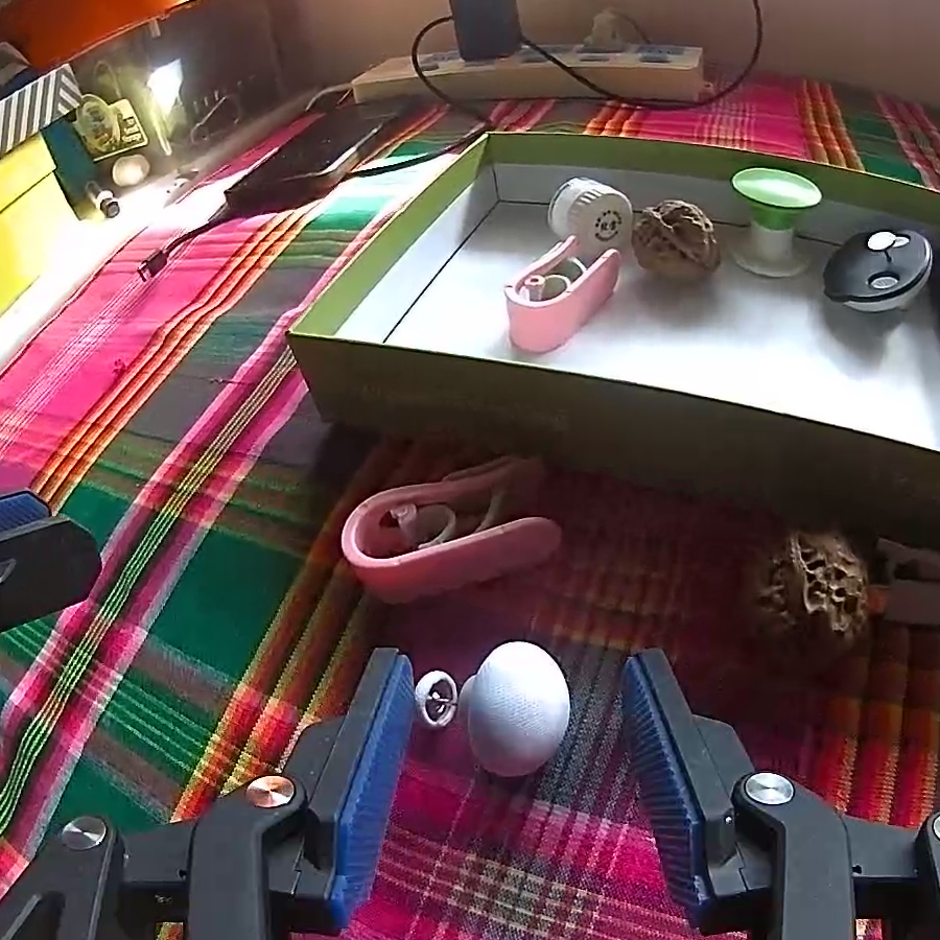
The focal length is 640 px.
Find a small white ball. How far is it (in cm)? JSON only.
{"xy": [519, 707], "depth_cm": 11.0}
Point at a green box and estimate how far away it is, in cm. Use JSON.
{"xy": [674, 433], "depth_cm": 13.9}
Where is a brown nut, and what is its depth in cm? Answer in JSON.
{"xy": [812, 585], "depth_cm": 11.4}
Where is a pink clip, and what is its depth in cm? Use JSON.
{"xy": [449, 533], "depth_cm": 14.3}
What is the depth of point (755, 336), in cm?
19.0
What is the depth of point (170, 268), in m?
0.288
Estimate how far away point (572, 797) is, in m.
0.118
